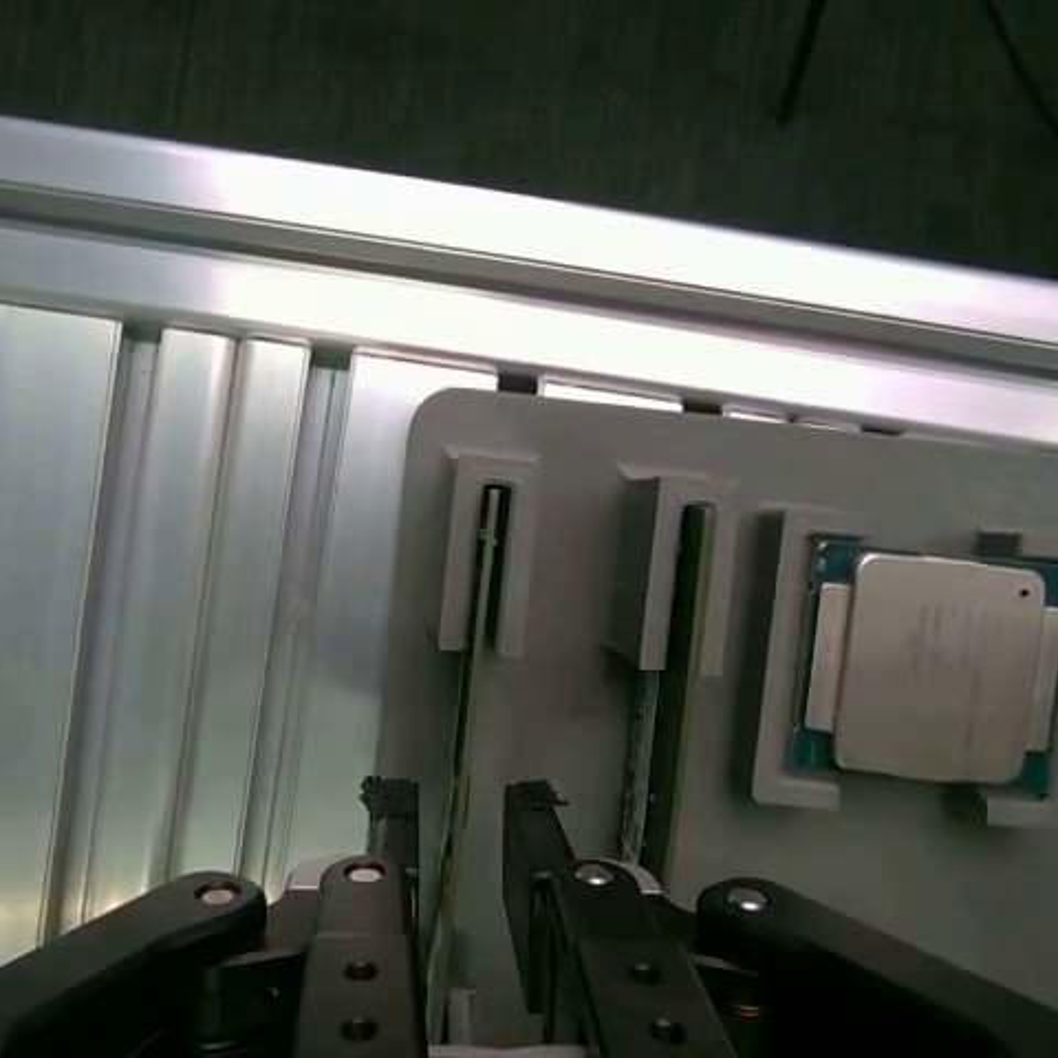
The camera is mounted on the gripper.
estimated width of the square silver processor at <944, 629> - 3.8 cm
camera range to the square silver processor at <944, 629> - 16.5 cm
